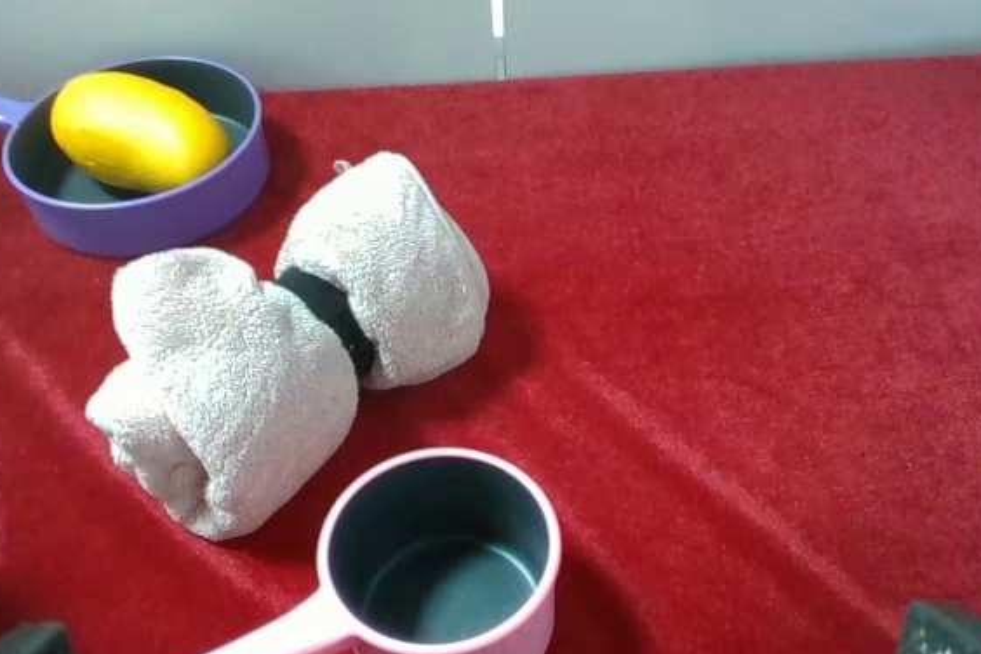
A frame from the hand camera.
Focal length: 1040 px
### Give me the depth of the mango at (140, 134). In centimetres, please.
57.2cm

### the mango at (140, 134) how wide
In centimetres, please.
6.1cm

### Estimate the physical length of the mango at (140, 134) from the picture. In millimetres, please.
102mm

